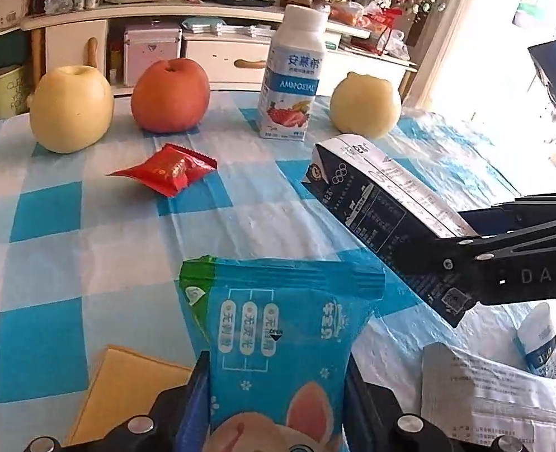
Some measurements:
From where this photo was taken, how far away is the small white bottle @ (x=544, y=349) in inches? Just the number.
7.2
What's the camera depth reading for the yellow block @ (x=125, y=391) in inches? Just the number.
5.0
Tell me the distance from the viewpoint to the carton @ (x=385, y=204). [inches] Just the number.
7.0
Estimate depth: the yoghurt bottle @ (x=292, y=75). [inches] Just the number.
11.6
Which sits in front relative to the camera, the blue snack packet @ (x=276, y=333) or the red wrapper @ (x=166, y=169)?
blue snack packet
